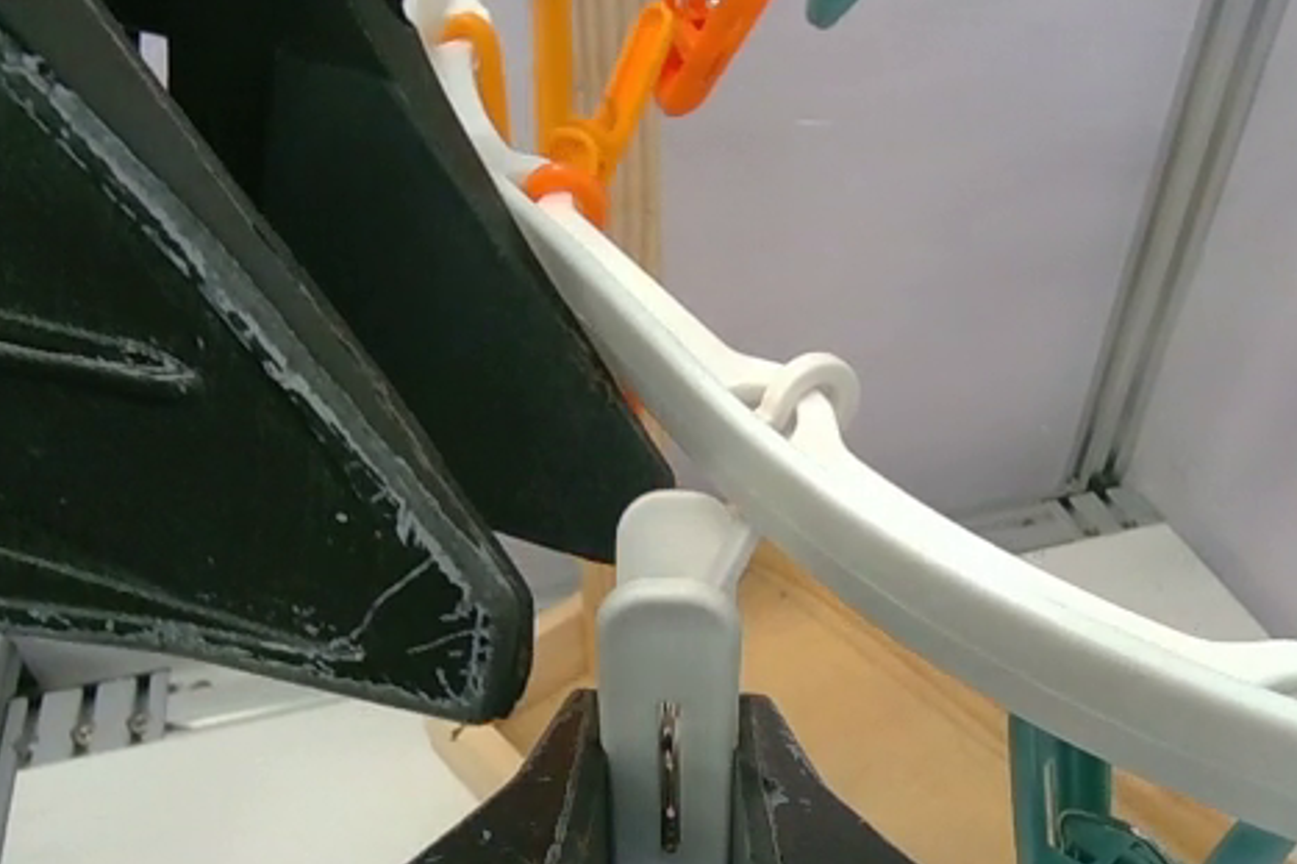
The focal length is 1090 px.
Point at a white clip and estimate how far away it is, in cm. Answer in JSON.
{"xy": [665, 626], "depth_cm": 10.6}
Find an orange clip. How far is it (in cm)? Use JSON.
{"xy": [473, 29], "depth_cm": 15.3}
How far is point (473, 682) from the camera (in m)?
0.091
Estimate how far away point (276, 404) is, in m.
0.085
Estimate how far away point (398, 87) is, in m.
0.124
